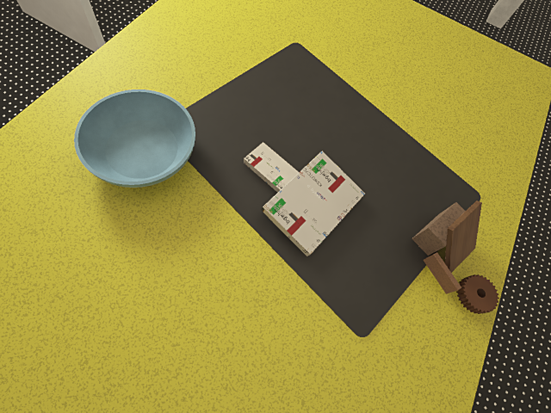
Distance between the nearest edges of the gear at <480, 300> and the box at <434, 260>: 0.011 m
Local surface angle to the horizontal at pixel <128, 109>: 48 deg
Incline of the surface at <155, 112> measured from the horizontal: 45 deg
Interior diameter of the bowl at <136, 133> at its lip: 0.146 m
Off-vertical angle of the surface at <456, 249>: 35 deg
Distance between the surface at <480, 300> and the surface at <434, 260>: 0.080 m
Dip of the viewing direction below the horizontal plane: 65 deg
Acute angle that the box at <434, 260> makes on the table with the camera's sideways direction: 63 deg
